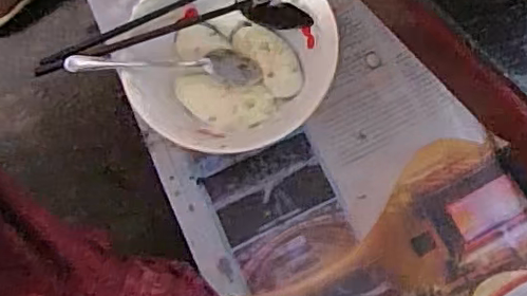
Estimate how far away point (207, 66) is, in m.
0.53
